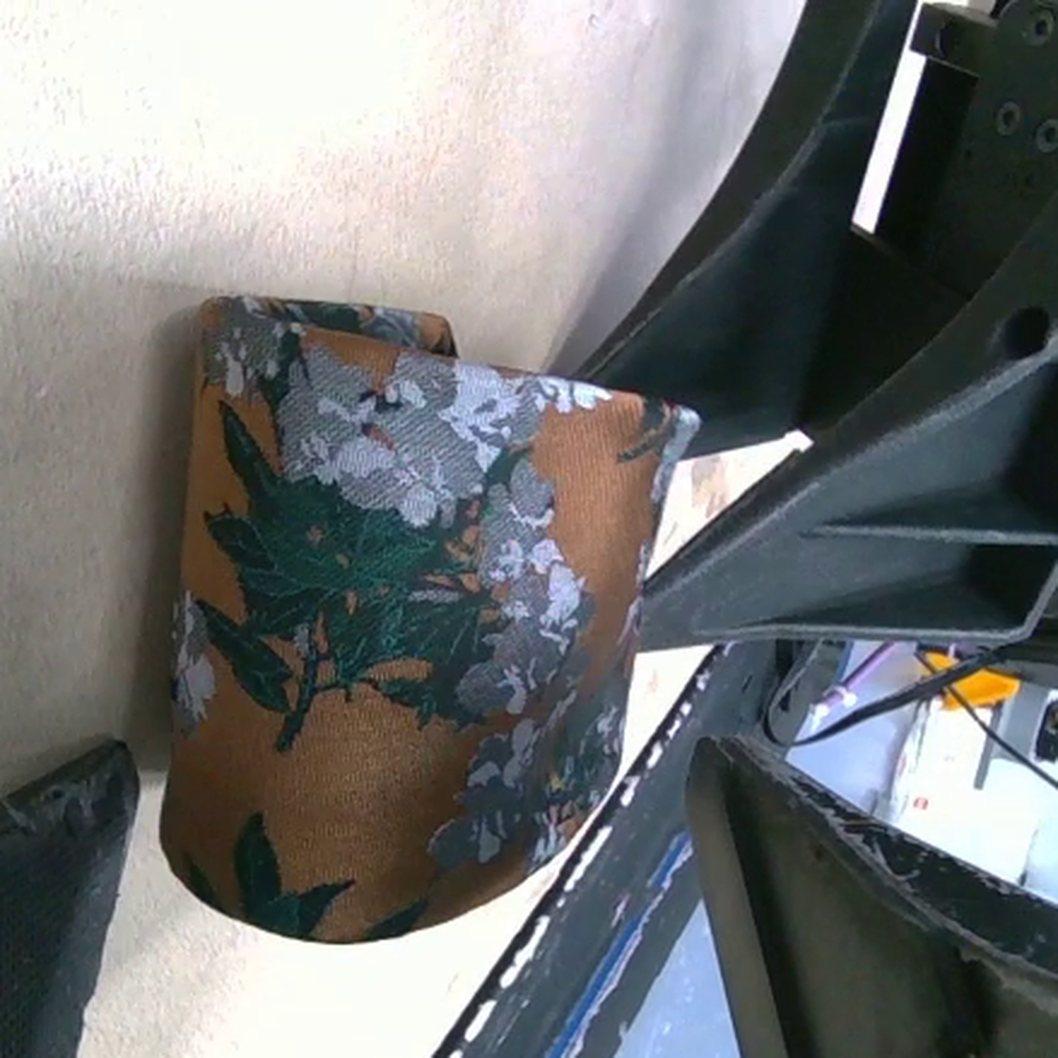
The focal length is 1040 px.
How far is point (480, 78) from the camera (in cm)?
18.4
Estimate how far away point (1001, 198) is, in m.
0.190
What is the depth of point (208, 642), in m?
0.128
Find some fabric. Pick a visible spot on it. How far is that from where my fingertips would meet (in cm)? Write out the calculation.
Where the fingertips would meet: at (431, 764), depth ≈ 14.8 cm
Fabric: at (422, 488), depth ≈ 11.5 cm
Ahead = object depth − fingertip depth = 11.5 − 14.8 = -3.3 cm
Right of the fingertips ≈ 0.1 cm
Down from the fingertips ≈ -3.6 cm
Straight-line distance = √(ahead² + right² + down²) = √((-3.3)² + 0.1² + (-3.6)²) = 4.9 cm
